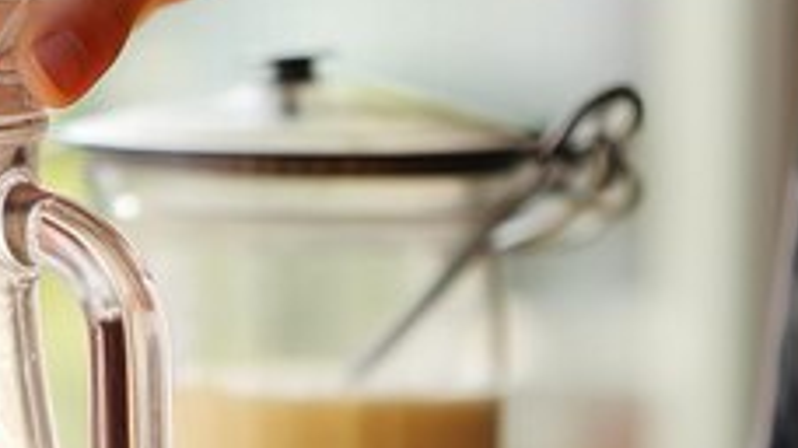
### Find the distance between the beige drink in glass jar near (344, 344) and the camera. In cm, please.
Roughly 135.1 cm from the viewpoint.

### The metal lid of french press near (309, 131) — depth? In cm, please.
Depth: 130.8 cm.

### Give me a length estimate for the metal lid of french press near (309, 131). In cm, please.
It's about 12.9 cm long.

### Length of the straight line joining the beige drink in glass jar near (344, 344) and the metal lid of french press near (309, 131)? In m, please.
That's roughly 0.072 m.

